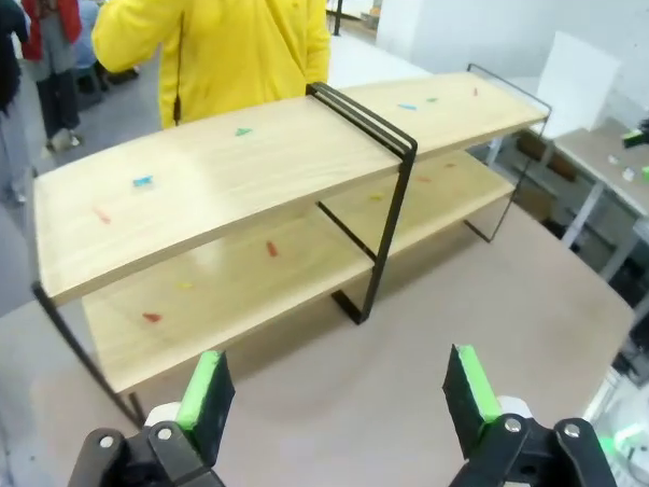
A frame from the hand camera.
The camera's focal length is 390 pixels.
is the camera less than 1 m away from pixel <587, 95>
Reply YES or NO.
NO
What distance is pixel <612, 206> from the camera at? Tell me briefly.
About 2.61 m.
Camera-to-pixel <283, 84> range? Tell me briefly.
Approximately 0.88 m.
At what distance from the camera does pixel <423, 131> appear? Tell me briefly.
0.51 m from the camera.
